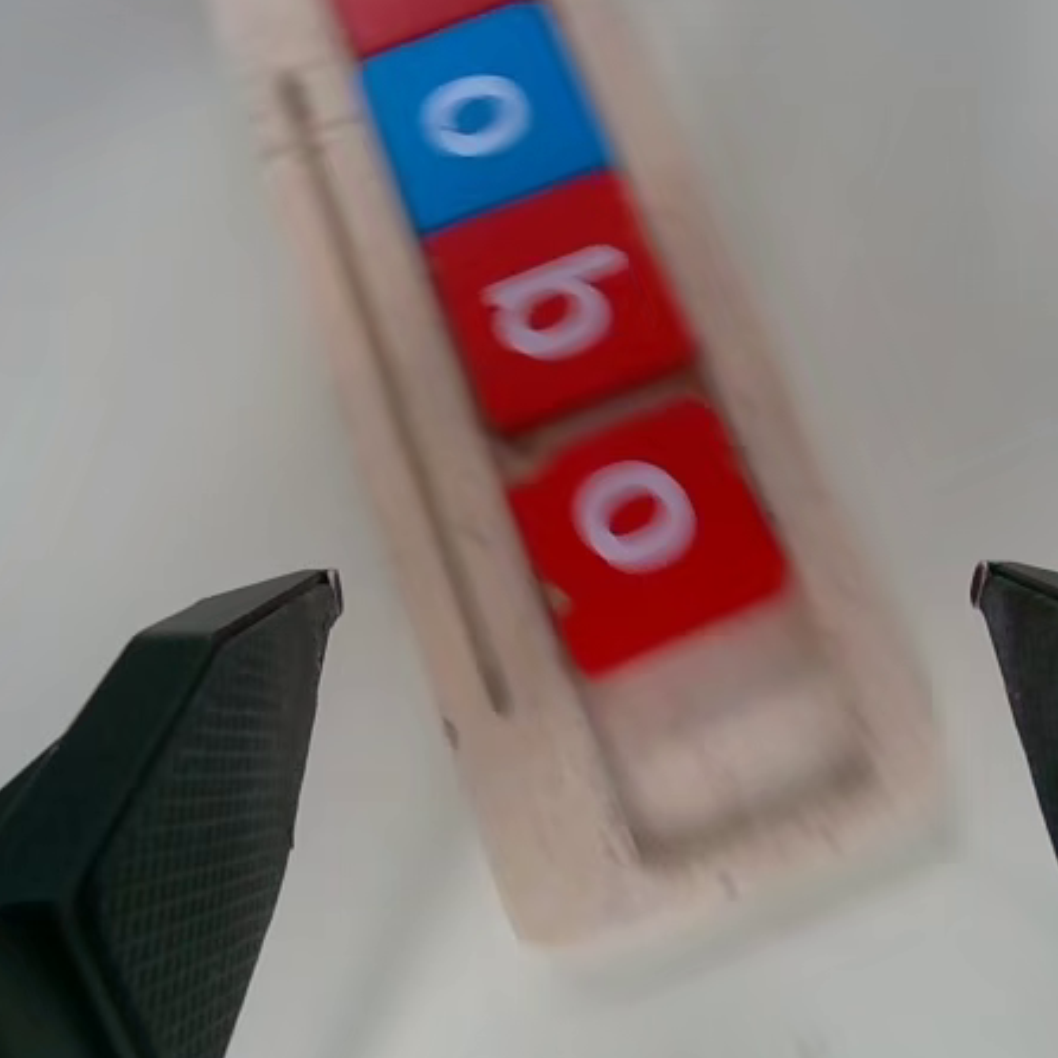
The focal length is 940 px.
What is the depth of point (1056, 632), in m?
0.087
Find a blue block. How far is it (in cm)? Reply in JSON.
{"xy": [477, 105], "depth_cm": 13.4}
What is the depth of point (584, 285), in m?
0.126
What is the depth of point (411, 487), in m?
0.124
